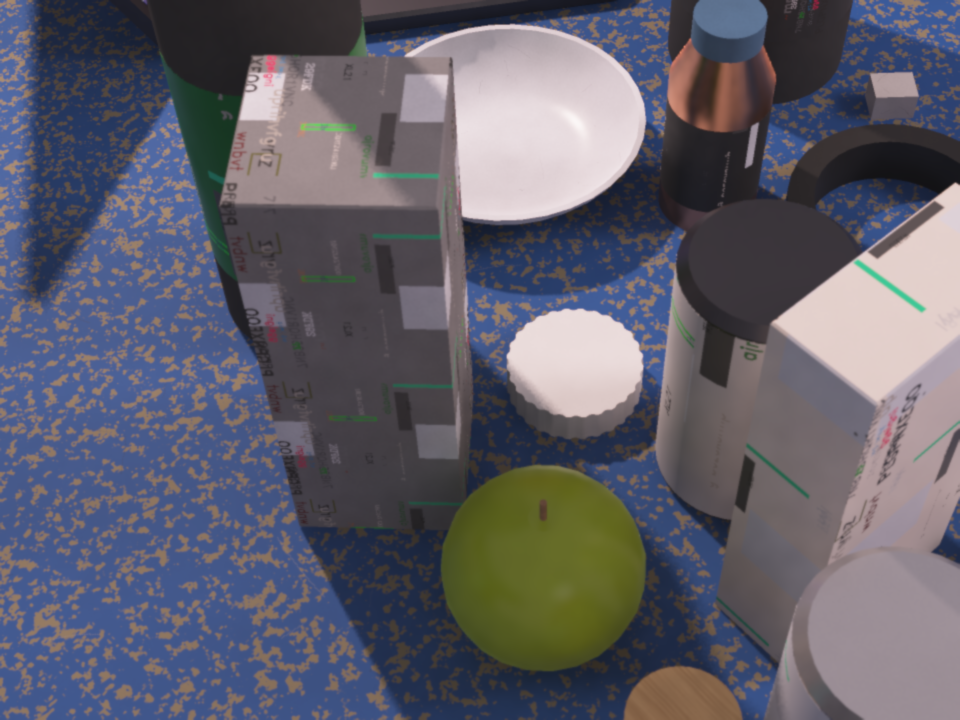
Please tell me the depth of the bottle seen at column 716, row 112 as seen from the camera. (in meters) Reply in plain English. Roughly 0.62 metres from the viewpoint.
Please tell me the depth of pixel column 695, row 692 as seen from the camera. (in meters) Reply in plain English. Roughly 0.47 metres from the viewpoint.
Please tell me the depth of the bowl seen at column 537, row 120 as seen from the camera. (in meters) Reply in plain English. Roughly 0.72 metres from the viewpoint.
Please tell me the depth of the cap seen at column 574, row 373 as seen from the camera. (in meters) Reply in plain English. Roughly 0.61 metres from the viewpoint.
